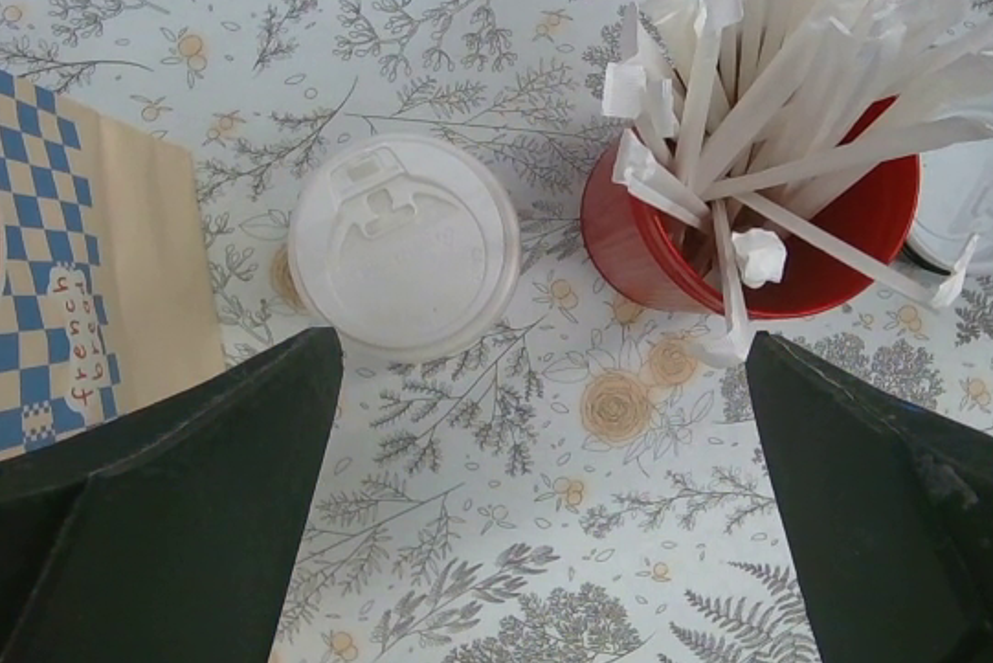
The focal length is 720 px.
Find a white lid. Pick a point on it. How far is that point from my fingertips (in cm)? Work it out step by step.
Where the fingertips would meet: pixel (544, 349), depth ~ 14.9 cm
White lid: pixel (404, 237), depth ~ 27.0 cm
Ahead = object depth - fingertip depth = 27.0 - 14.9 = 12.1 cm
Right of the fingertips ~ -5.3 cm
Down from the fingertips ~ -2.7 cm
Distance = sqrt(ahead**2 + right**2 + down**2) = sqrt(12.1**2 + (-5.3)**2 + (-2.7)**2) = 13.5 cm
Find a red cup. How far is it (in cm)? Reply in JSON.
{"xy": [869, 223], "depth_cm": 27.5}
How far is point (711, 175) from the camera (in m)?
0.29
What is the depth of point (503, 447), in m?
0.39
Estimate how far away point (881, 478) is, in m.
0.09
